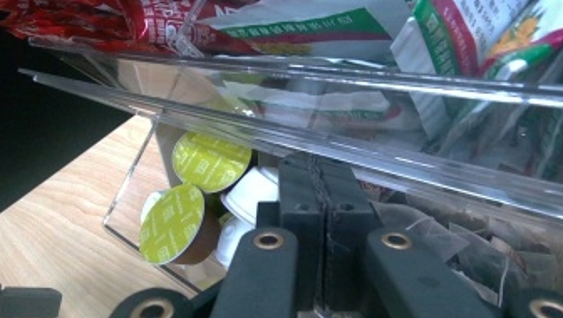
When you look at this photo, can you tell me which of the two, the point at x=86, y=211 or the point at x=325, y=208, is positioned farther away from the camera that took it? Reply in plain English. Of the point at x=86, y=211 and the point at x=325, y=208, the more remote from the camera is the point at x=86, y=211.
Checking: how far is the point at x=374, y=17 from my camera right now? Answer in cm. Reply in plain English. Measured from the camera, the point at x=374, y=17 is 10.7cm away.
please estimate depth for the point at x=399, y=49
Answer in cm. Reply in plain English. The point at x=399, y=49 sits 8.9cm from the camera.
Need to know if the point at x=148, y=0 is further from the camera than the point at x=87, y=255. no
